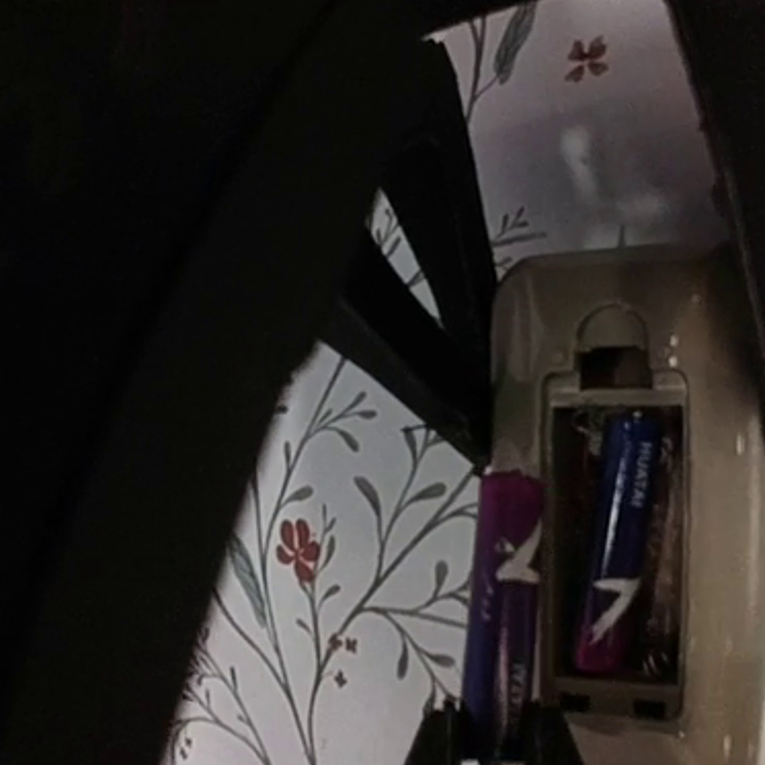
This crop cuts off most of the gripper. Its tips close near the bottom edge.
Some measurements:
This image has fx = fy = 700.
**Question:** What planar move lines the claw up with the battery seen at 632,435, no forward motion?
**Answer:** Right: 0.9 inches, then up: 1.3 inches.

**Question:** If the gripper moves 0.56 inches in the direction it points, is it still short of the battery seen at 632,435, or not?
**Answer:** Yep.

